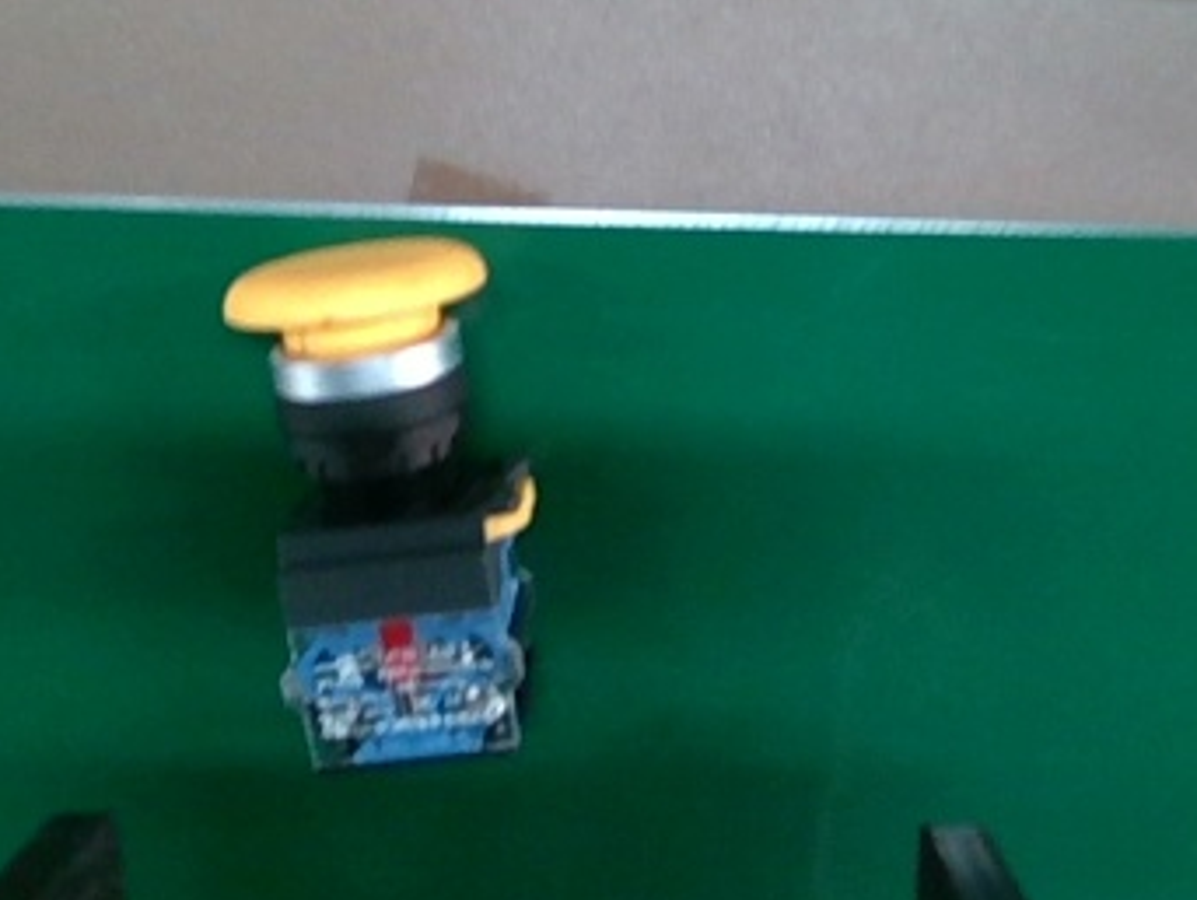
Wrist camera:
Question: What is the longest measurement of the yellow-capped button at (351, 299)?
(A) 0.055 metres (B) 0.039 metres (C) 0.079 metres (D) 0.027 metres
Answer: B

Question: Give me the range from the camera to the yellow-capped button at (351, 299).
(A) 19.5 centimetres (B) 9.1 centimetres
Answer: A

